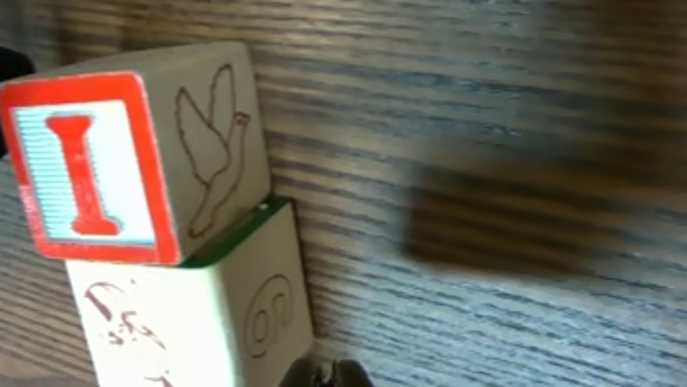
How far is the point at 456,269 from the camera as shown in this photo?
4.41 inches

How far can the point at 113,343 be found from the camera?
10.6 cm

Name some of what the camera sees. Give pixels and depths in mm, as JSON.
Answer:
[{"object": "pale block", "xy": [193, 331], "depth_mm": 99}, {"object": "red-I block", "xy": [137, 156], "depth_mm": 90}]

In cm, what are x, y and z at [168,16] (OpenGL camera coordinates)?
(-3.3, 3.3, -11.5)

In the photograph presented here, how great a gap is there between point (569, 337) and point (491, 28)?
54 mm

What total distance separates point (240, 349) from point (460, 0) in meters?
0.06

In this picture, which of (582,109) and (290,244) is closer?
(582,109)

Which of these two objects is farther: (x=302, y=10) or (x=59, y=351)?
(x=59, y=351)

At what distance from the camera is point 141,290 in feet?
0.33

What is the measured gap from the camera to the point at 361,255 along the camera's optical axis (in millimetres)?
118

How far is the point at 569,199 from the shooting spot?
0.330 ft

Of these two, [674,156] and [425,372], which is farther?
[425,372]

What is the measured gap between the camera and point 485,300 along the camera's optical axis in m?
0.11

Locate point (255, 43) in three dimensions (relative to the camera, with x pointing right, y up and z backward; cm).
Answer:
(-1.6, 2.7, -11.1)

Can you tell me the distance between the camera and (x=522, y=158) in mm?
101

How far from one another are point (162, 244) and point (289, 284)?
30 millimetres

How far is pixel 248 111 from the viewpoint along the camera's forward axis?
11.0 cm

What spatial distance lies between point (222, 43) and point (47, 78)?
0.03 metres
